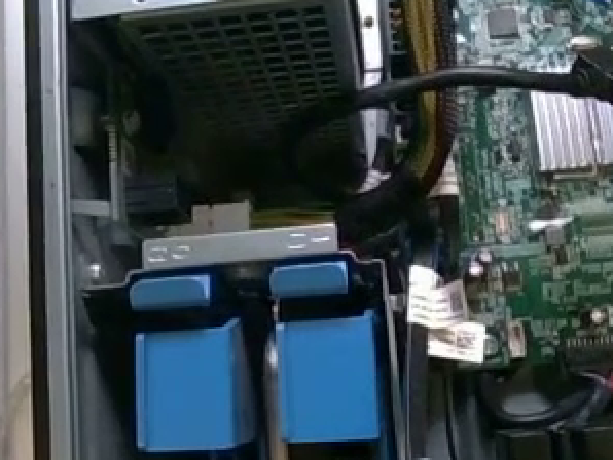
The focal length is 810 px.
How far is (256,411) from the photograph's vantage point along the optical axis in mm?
187

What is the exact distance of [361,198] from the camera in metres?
0.26

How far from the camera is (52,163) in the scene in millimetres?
178

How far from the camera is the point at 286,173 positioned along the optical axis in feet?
0.94

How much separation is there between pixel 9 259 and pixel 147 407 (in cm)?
21.1

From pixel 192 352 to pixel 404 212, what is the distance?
99 mm

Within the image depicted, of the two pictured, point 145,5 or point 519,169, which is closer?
point 145,5

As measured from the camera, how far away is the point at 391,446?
0.18 m

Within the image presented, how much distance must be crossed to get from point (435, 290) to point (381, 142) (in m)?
0.09

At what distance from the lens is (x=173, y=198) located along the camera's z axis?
20.4 cm

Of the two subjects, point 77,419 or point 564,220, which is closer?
point 77,419

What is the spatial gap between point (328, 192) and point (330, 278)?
0.440ft

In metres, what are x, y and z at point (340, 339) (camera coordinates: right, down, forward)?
(0.007, 0.024, 0.176)

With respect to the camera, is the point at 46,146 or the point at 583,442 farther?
the point at 583,442

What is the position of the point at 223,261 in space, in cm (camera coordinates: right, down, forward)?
(-1.9, 0.7, 18.3)

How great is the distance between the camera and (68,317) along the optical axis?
17.3 centimetres

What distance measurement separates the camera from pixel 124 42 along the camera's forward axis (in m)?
0.20
